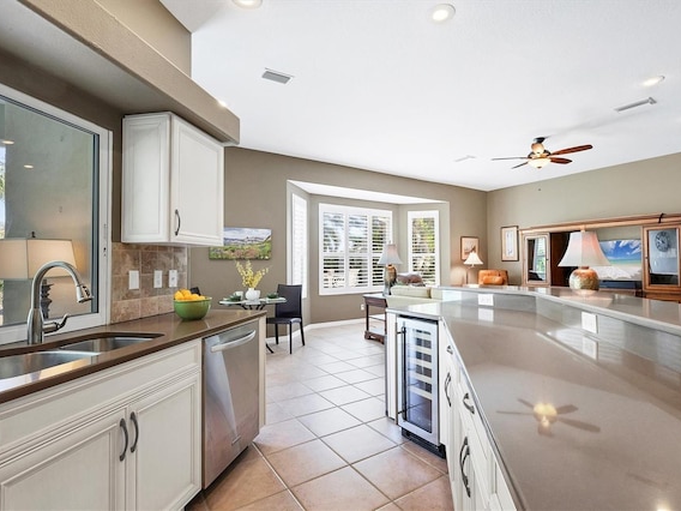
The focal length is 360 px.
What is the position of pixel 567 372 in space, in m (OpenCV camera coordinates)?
(0.74, 0.38, 1.13)

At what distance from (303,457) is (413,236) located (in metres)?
6.45

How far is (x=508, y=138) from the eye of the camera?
16.0 feet

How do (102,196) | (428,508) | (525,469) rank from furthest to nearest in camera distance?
(102,196) → (428,508) → (525,469)

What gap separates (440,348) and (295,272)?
427cm

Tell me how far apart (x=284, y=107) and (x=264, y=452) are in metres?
3.37

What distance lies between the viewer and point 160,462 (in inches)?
61.0

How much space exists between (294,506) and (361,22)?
3053mm

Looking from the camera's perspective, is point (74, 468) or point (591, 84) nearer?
point (74, 468)

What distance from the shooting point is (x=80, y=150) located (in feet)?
6.74

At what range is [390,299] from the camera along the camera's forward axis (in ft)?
16.8

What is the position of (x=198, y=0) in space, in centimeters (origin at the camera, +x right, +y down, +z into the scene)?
(-92, -165, 233)

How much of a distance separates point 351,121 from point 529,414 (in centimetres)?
409

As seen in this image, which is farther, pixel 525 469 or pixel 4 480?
pixel 4 480

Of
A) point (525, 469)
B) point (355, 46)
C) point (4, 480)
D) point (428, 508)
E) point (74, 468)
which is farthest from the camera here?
point (355, 46)

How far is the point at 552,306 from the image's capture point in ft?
7.17

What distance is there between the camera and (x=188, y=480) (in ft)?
5.69

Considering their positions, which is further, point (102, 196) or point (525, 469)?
point (102, 196)

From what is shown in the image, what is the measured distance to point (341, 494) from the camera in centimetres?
190

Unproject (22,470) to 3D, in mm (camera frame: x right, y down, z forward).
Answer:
(-897, 608, 1030)

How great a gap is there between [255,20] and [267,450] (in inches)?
117

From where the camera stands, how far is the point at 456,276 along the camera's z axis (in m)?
8.05

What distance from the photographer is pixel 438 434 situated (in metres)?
2.21
